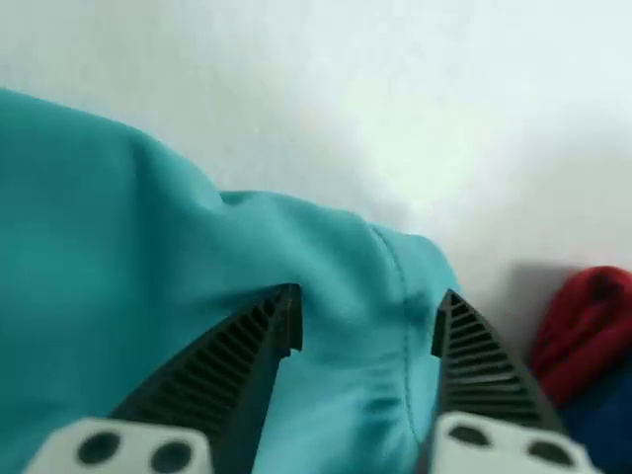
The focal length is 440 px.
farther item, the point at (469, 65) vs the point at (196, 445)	The point at (469, 65)
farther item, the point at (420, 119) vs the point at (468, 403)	The point at (420, 119)
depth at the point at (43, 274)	137 mm
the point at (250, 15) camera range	148 mm
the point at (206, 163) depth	151 mm
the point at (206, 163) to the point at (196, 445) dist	100 mm
